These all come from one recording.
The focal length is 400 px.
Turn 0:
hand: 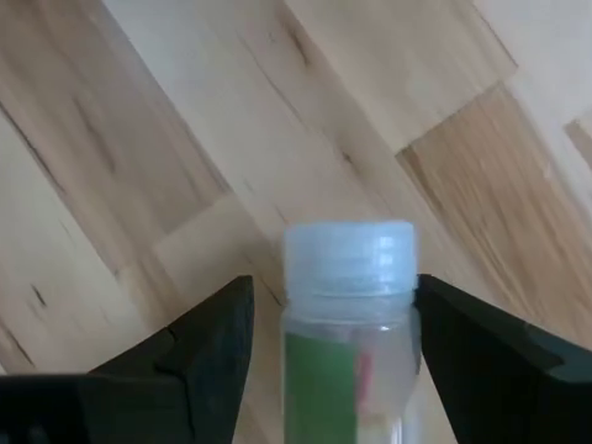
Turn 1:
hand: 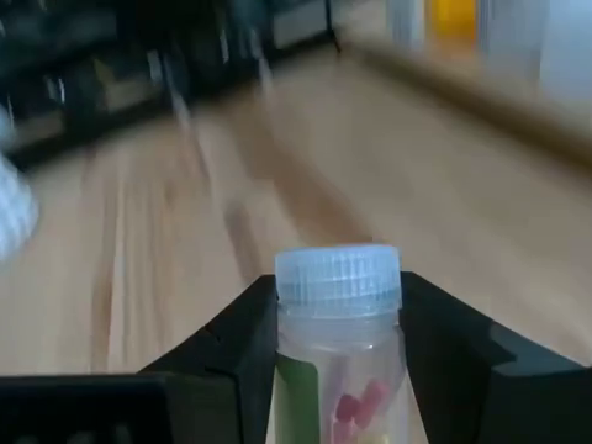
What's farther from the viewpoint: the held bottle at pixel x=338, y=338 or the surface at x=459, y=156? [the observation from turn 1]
surface at x=459, y=156
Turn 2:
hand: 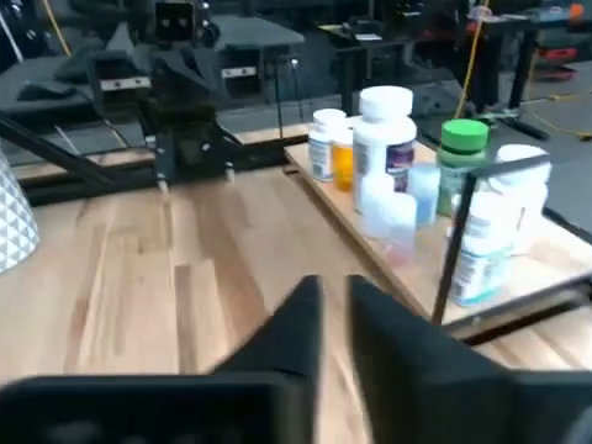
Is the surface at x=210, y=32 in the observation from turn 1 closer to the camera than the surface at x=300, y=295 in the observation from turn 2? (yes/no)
No
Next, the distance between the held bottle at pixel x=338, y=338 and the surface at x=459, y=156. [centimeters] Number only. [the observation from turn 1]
21.8
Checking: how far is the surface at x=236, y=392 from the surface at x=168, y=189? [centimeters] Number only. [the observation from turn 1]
31.2
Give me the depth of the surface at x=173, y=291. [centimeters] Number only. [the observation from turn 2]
42.3
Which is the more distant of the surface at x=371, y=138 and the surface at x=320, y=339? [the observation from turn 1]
surface at x=371, y=138
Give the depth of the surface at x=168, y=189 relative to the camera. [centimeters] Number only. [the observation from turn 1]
34.9
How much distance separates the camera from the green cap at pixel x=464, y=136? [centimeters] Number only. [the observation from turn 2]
38.1
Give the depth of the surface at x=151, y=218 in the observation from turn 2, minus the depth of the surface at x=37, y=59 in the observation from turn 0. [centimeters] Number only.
43.2
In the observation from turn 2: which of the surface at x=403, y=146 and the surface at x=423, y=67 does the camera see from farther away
surface at x=423, y=67
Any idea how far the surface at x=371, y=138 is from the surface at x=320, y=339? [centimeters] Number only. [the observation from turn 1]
24.9
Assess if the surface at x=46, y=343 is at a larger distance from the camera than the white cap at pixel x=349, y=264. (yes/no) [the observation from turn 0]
Yes
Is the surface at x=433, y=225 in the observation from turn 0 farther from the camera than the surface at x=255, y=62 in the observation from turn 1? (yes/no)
No
